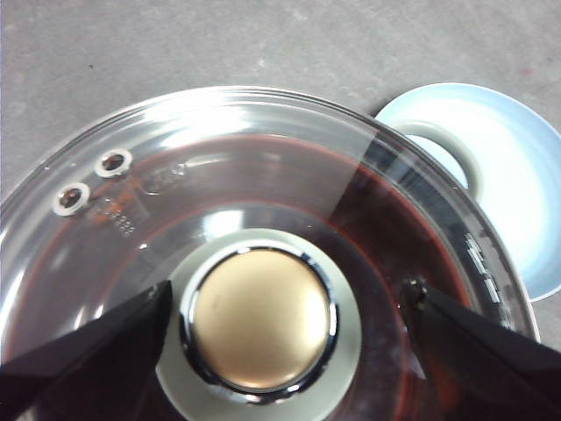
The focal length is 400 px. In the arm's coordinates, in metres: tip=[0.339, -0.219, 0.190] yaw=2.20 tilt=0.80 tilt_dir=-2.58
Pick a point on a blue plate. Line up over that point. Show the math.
Blue plate: pixel (503, 148)
Where the gripper would land: (286, 291)
Error right in the image ≈ 0.217 m
Error up in the image ≈ 0.183 m
Image right, in the arm's axes = (cos(yaw), sin(yaw)) = (cos(2.20), sin(2.20)) = (-0.589, 0.808)
Image up, in the arm's axes = (-sin(yaw), cos(yaw)) = (-0.808, -0.589)
Move = error right * image right + error up * image up = 0.217 * (-0.589, 0.808) + 0.183 * (-0.808, -0.589) = (-0.276, 0.068) m
New position = tip + move = (0.339, -0.219) + (-0.276, 0.068) = (0.063, -0.151) m
Length of the move = sqrt((-0.276)^2 + 0.068^2) = 0.284 m
Already lined up (within 0.02 m)? 0.284 >= 0.02, so no
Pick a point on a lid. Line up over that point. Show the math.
Lid: pixel (191, 181)
Where the gripper would land: (286, 291)
Error right in the image ≈ -0.045 m
Error up in the image ≈ 0.066 m
Image right, in the arm's axes = (cos(yaw), sin(yaw)) = (cos(2.20), sin(2.20)) = (-0.589, 0.808)
Image up, in the arm's axes = (-sin(yaw), cos(yaw)) = (-0.808, -0.589)
Move = error right * image right + error up * image up = -0.045 * (-0.589, 0.808) + 0.066 * (-0.808, -0.589) = (-0.027, -0.075) m
New position = tip + move = (0.339, -0.219) + (-0.027, -0.075) = (0.312, -0.294) m
Length of the move = sqrt((-0.027)^2 + (-0.075)^2) = 0.080 m
Already lined up (within 0.02 m)? 0.080 >= 0.02, so no
